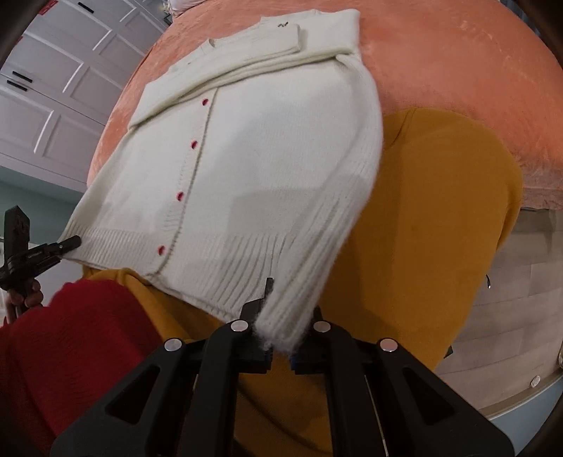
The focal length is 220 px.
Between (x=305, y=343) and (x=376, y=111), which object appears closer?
(x=305, y=343)

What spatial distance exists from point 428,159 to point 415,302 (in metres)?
0.115

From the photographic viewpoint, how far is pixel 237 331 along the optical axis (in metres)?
0.079

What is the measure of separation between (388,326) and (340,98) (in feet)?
0.691

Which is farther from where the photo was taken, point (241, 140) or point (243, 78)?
point (243, 78)

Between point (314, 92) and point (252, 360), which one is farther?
point (314, 92)

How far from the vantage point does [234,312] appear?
0.153m

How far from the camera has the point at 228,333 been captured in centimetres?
7.8

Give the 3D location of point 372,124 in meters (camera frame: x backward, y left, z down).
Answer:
(-0.145, -0.072, -0.081)

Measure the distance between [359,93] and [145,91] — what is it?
19.44 inches

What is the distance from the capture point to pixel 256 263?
16.6 centimetres

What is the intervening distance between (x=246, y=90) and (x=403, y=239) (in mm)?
257

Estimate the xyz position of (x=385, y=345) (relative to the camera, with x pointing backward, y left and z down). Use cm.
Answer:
(-6.8, -4.1, 4.6)

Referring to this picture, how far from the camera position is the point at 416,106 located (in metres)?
0.179

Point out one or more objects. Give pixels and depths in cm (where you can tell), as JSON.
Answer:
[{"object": "cardigan", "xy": [246, 169], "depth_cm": 20.5}, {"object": "red cloth", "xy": [70, 352]}, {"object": "mustard garment", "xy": [422, 211], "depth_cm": 13.7}]

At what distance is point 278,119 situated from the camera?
209mm

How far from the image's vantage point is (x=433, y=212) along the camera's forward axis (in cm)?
13.3

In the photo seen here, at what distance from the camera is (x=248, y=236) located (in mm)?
179
